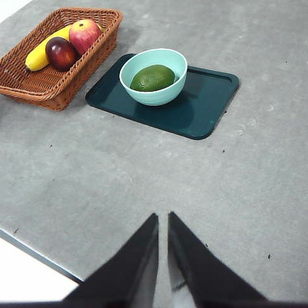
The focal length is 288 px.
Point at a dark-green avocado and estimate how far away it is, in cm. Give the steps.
Pixel: (153, 77)
Edges: (133, 78), (175, 78)
Size in the image = 175 - 133 = 42 px
True size ≈ 7.3 cm
Depth = focal length · true size / size in the image = 288 · 7.3 / 42 = 50.1 cm
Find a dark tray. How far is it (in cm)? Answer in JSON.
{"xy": [208, 103], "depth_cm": 51.2}
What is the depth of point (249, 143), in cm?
45.1
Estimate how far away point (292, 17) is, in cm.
63.2
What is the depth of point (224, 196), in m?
0.404
